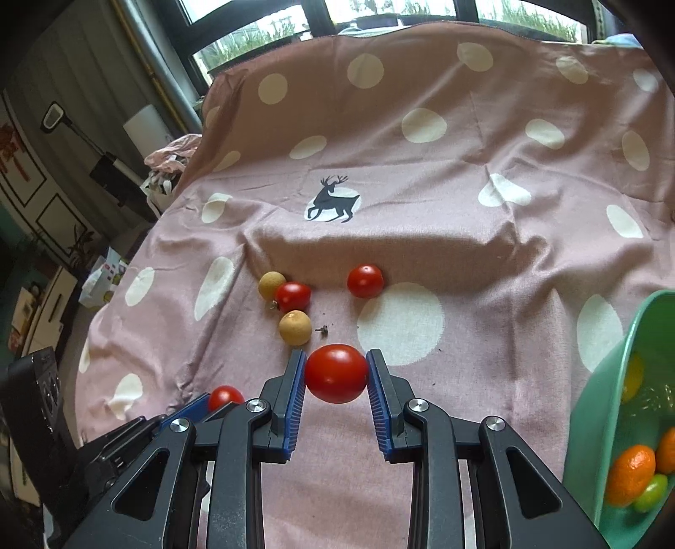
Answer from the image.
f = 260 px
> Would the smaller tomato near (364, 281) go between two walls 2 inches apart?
Yes
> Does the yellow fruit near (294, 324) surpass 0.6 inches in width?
Yes
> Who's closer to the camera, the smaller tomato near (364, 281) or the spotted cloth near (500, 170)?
The smaller tomato
